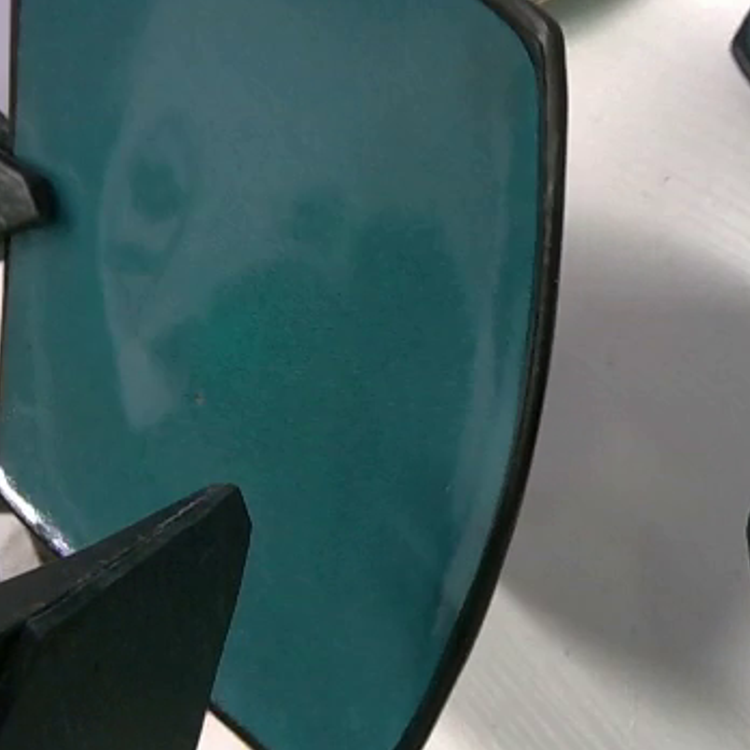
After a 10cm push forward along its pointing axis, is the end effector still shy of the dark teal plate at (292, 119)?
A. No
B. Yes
A. No
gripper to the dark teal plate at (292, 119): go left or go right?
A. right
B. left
B. left
